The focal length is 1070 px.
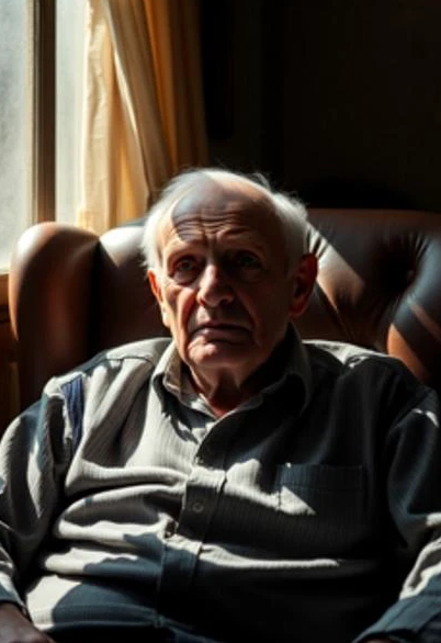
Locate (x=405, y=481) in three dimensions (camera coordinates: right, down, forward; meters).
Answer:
(0.26, 0.23, 1.52)

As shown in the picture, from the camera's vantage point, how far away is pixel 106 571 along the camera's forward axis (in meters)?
1.53

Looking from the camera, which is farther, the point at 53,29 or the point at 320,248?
the point at 53,29

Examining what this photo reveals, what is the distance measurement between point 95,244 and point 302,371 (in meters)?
0.61

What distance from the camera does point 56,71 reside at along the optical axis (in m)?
2.63

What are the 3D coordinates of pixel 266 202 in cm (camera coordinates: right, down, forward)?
(7, -19, 167)

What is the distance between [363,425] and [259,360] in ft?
0.62

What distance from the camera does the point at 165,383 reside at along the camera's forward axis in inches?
65.8

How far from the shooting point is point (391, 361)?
166 cm

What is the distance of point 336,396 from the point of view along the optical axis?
63.6 inches

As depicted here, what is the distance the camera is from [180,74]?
2802 millimetres

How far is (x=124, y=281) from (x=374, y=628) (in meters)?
0.88

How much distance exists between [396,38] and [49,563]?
2.13 metres

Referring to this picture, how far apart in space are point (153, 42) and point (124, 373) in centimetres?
131

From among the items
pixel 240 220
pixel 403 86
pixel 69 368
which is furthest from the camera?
pixel 403 86

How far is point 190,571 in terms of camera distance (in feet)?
4.90

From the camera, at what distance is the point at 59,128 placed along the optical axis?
2.68 metres

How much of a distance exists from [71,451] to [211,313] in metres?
0.31

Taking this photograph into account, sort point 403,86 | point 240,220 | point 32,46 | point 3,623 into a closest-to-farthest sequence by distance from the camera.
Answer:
point 3,623 < point 240,220 < point 32,46 < point 403,86

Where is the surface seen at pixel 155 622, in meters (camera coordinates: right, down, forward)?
(-0.09, 0.41, 1.47)

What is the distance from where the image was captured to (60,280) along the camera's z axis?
196 centimetres

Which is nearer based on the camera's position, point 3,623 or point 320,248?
point 3,623
